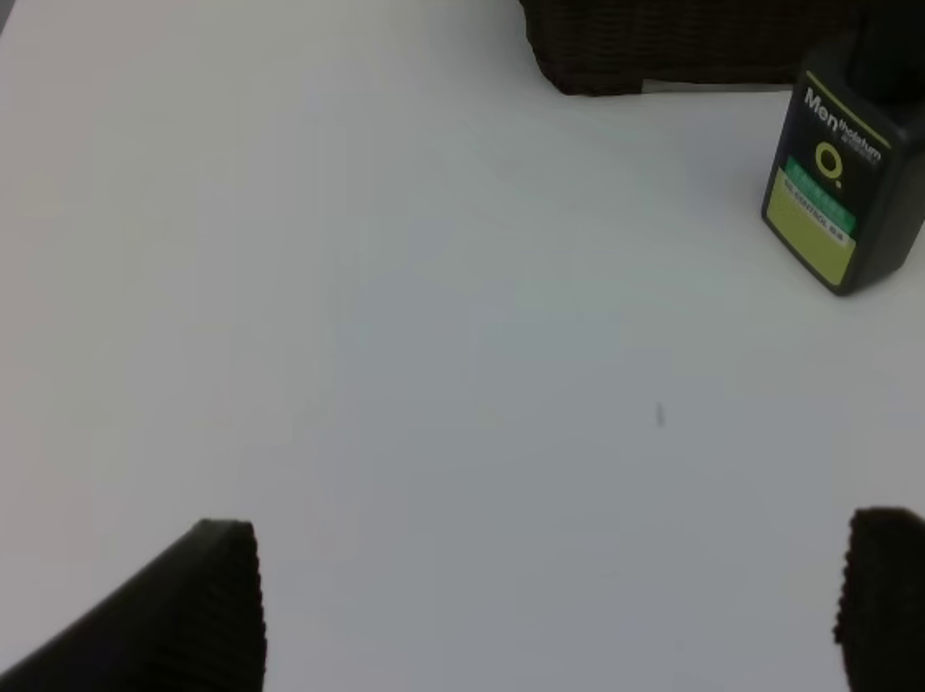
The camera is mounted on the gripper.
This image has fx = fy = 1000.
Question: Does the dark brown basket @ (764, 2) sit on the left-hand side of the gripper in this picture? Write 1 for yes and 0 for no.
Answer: 0

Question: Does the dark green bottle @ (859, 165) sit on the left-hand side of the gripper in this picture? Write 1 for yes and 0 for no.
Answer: 0

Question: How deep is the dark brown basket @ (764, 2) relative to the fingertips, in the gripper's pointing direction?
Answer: around 38 cm

